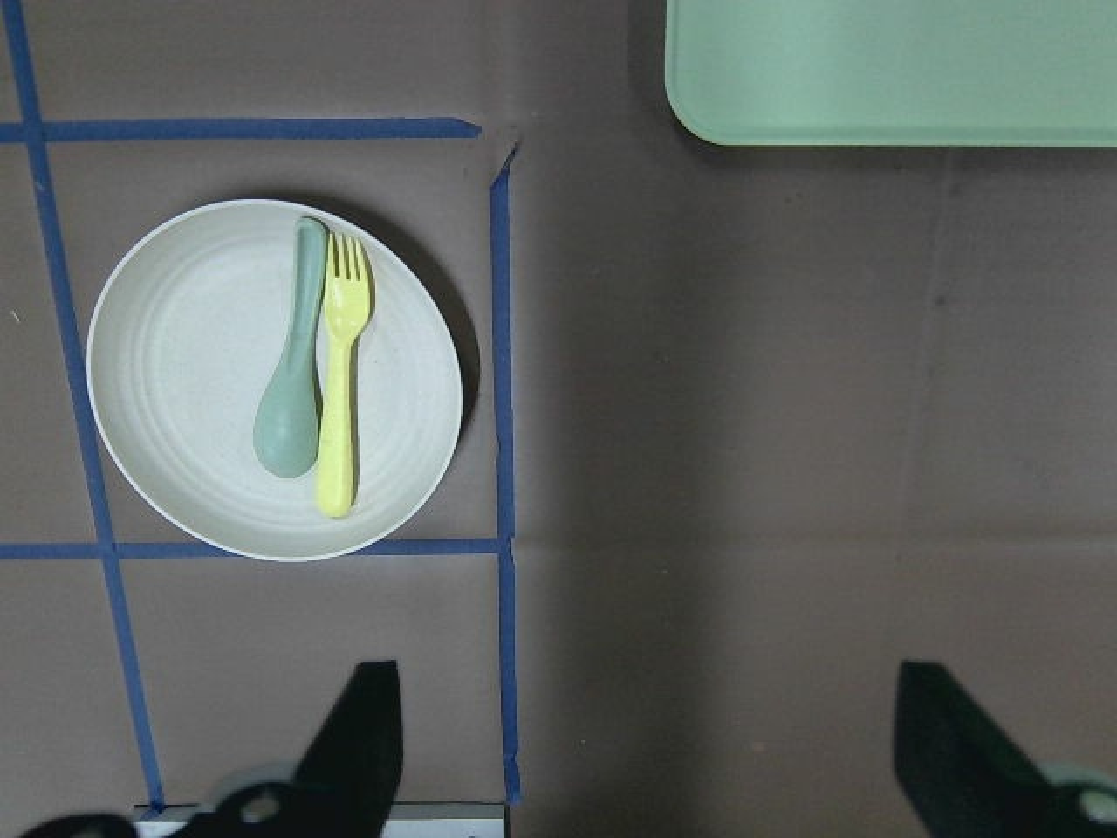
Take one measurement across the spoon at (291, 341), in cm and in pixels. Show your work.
True span ≈ 14.8 cm
Edge pixels: (283, 477), (299, 221)
Apparent span = √((299 - 283)² + (477 - 221)²) = 256 px
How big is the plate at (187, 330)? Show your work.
True span ≈ 20.4 cm
Edge pixels: (138, 244), (409, 516)
Apparent span = √((409 - 138)² + (516 - 244)²) = 384 px
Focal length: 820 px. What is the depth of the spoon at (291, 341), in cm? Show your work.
Depth = focal length · true span / apparent span = 820 · 14.8 / 256 = 47.4 cm
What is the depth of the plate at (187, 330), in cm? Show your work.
Depth = focal length · true span / apparent span = 820 · 20.4 / 384 = 43.6 cm
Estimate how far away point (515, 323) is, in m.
0.46
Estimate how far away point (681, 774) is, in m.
0.55
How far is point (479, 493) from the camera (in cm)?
49.3
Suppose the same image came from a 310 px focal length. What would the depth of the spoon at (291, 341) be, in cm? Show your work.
Depth = focal length · true span / apparent span = 310 · 14.8 / 256 = 17.9 cm
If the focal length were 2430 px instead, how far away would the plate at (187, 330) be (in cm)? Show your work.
Depth = focal length · true span / apparent span = 2430 · 20.4 / 384 = 129.1 cm
